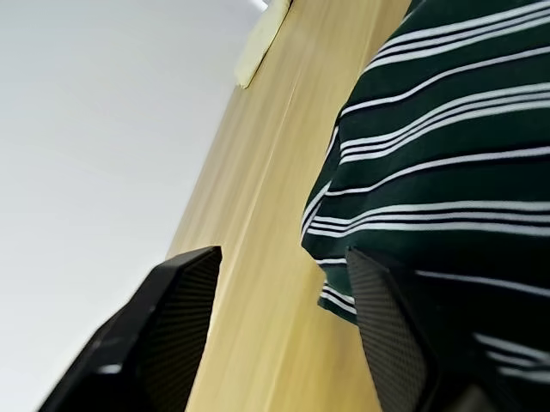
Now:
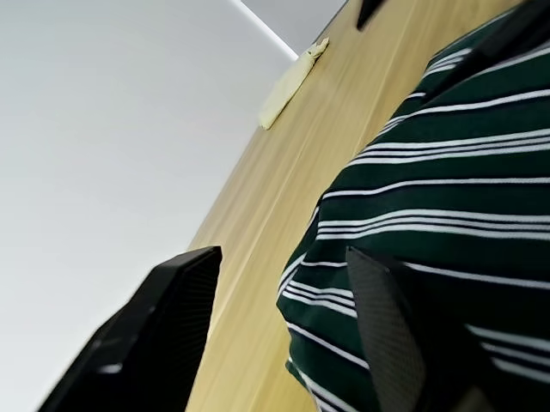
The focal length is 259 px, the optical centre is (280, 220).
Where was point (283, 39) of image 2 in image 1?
out of view
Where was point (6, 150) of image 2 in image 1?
out of view
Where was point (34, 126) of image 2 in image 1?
out of view
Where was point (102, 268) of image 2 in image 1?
[98, 251]
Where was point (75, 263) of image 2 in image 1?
[68, 249]
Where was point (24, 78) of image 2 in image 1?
out of view
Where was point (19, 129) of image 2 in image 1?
out of view
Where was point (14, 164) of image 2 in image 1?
out of view
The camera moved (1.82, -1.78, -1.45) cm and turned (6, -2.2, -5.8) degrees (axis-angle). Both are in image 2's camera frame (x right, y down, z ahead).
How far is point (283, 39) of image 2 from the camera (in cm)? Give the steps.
Match in image 1: out of view, so can't triangulate
Depth by eye ~ 78.2 cm
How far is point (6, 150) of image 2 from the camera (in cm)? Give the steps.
Match in image 1: out of view, so can't triangulate
Depth by eye ~ 48.6 cm
